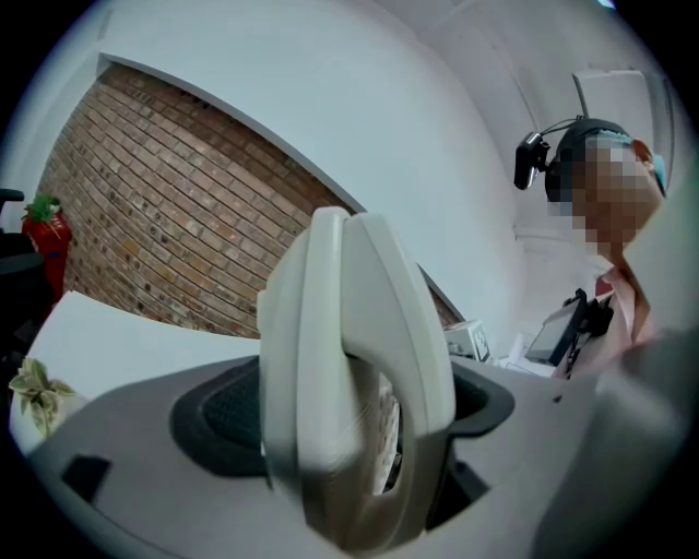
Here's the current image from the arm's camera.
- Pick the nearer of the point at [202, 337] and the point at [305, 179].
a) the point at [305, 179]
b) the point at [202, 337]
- b) the point at [202, 337]
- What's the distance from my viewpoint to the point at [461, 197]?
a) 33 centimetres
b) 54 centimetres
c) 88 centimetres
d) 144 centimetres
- c) 88 centimetres
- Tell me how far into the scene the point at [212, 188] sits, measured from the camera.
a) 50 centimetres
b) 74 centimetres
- a) 50 centimetres
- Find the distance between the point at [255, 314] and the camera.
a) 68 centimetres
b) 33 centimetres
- a) 68 centimetres
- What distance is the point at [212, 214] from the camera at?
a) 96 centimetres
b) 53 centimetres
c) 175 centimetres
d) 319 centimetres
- b) 53 centimetres
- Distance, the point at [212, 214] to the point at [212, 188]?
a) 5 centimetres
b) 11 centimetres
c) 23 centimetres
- b) 11 centimetres
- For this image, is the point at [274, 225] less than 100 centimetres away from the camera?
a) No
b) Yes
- b) Yes
